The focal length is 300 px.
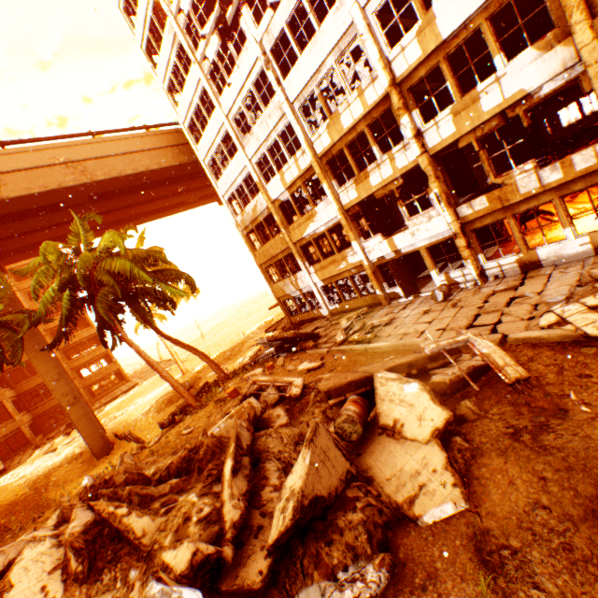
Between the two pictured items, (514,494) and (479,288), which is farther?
(479,288)

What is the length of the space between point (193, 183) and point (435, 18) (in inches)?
1006

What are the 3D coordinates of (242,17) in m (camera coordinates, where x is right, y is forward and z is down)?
(-2.86, 15.10, -14.23)

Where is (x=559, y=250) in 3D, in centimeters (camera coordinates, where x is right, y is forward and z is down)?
(916, 1052, -169)

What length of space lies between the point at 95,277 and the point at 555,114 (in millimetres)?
38347

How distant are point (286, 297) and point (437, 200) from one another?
1376 centimetres

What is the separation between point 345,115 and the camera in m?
13.6

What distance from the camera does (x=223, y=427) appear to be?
7324 millimetres

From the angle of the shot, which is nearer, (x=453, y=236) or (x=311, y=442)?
(x=311, y=442)

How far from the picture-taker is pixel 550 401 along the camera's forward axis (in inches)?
220

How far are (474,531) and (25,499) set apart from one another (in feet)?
84.0

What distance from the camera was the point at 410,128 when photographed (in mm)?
11781

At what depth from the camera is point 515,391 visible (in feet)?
19.7

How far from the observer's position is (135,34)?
21.8m

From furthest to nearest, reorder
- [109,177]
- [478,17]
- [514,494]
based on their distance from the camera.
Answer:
[109,177] → [478,17] → [514,494]

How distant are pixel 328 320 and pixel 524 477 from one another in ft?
52.4

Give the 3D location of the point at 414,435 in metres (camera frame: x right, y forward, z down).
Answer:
(2.03, 5.27, 2.41)

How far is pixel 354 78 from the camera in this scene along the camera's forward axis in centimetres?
1680

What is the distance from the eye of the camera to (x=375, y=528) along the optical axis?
4.37m

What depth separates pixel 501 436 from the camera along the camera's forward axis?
5027 mm

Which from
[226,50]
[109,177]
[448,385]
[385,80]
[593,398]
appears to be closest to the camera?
[593,398]

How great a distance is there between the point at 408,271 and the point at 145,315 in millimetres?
14566

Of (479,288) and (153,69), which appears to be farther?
(153,69)
